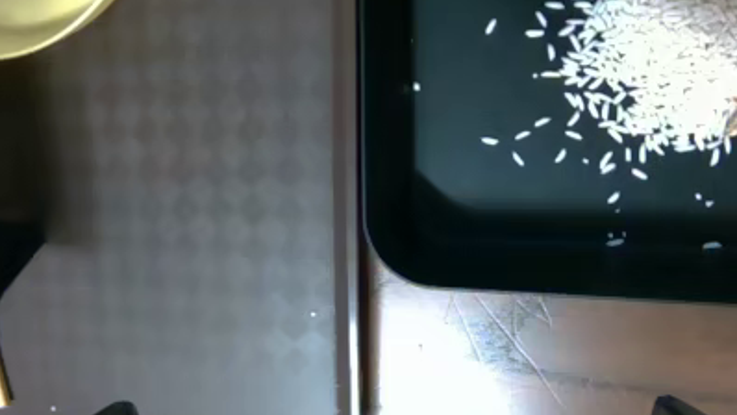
Ranking the spot at pixel (x=380, y=149) and the spot at pixel (x=74, y=128) by distance from the camera, which comes out farther?
(1) the spot at pixel (x=74, y=128)
(2) the spot at pixel (x=380, y=149)
1

Work out how far the spot at pixel (x=210, y=186) is from the camera's viewpoint.
(1) 52.5 cm
(2) 100.0 cm
(3) 190.4 cm
(4) 27.6 cm
4

ok so the spot at pixel (x=508, y=91) and the spot at pixel (x=219, y=160), which one is further away from the camera in this shot
(1) the spot at pixel (x=219, y=160)
(2) the spot at pixel (x=508, y=91)
1

closer to camera: the spot at pixel (x=28, y=65) or the spot at pixel (x=354, y=188)?
(1) the spot at pixel (x=28, y=65)
(2) the spot at pixel (x=354, y=188)
2

Judging from the image, how far is the spot at pixel (x=354, y=188) from the spot at pixel (x=210, y=186)?
(1) 3.8 cm
(2) 7.1 cm
(3) 1.1 cm
(4) 2.0 cm
2

Give me the direct distance from the spot at pixel (x=219, y=160) to the spot at pixel (x=28, y=65).
(1) 16.6 cm
(2) 7.1 cm
(3) 10.9 cm
(4) 4.7 cm
3

